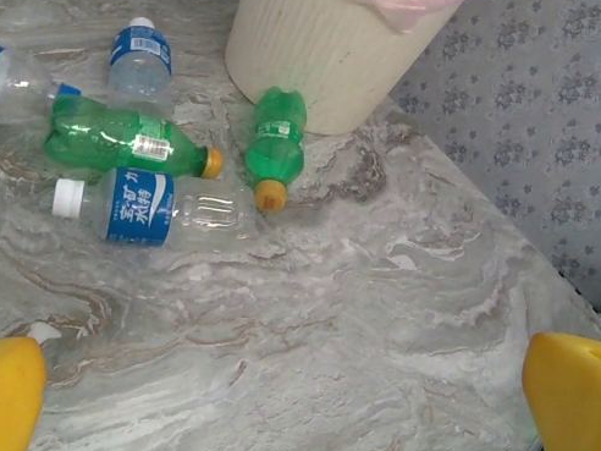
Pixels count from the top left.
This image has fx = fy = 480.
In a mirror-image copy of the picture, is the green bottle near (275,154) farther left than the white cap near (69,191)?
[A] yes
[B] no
A
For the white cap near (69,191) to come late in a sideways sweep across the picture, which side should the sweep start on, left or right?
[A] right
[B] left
A
